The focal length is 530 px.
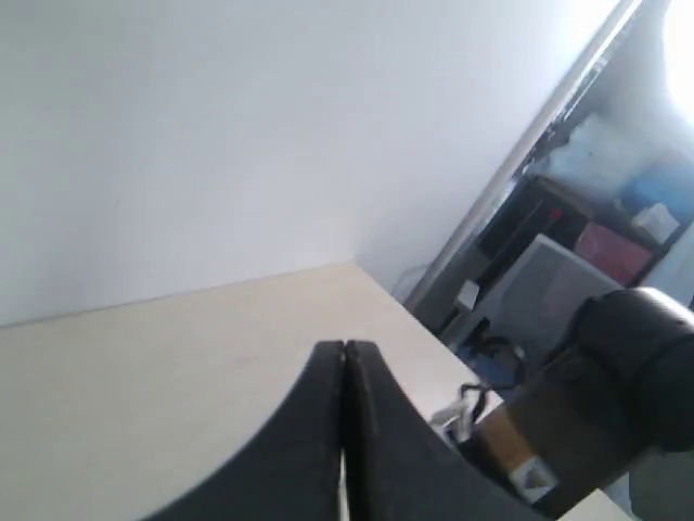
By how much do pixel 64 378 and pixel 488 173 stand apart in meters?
1.206

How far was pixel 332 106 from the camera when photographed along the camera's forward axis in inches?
30.67

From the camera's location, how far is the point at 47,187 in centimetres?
51.6

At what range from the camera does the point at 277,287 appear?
37.88 inches

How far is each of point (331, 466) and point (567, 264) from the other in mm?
1694

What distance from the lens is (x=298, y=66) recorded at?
26.54 inches

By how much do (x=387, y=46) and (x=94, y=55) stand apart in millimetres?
440

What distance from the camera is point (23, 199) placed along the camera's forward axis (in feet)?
1.660

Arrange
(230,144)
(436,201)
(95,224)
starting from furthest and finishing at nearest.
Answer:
1. (436,201)
2. (230,144)
3. (95,224)

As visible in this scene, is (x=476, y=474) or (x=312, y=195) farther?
(x=312, y=195)

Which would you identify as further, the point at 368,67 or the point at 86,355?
the point at 368,67

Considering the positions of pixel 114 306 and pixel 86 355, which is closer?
pixel 86 355

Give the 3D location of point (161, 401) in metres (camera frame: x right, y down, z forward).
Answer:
(-0.216, 0.193, 0.629)

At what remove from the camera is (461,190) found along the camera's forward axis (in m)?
1.427

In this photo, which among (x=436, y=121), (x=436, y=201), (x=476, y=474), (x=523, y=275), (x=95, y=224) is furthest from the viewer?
(x=523, y=275)

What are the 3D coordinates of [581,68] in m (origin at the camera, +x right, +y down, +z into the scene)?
(0.644, -0.455, 1.467)

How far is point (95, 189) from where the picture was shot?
1.848 feet

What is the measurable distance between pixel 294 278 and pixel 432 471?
37.68 inches

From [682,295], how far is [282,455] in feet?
7.929

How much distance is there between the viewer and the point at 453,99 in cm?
105.6

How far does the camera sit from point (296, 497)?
0.062m

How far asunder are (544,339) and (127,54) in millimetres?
1494

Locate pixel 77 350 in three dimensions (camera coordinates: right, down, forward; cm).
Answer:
(-31.4, 13.4, 63.2)
